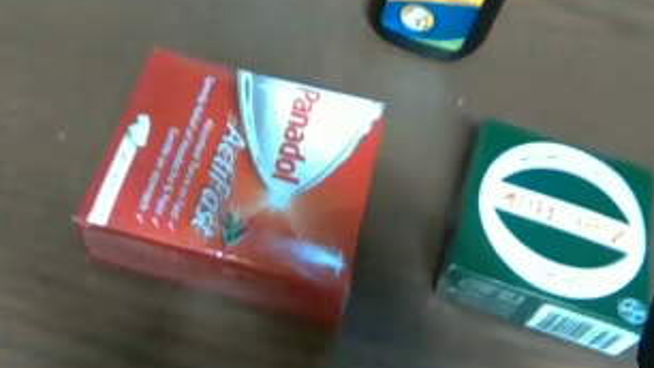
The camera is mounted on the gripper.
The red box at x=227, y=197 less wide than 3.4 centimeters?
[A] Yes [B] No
[B] No
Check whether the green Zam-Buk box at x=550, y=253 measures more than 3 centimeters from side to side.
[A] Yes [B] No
[A] Yes
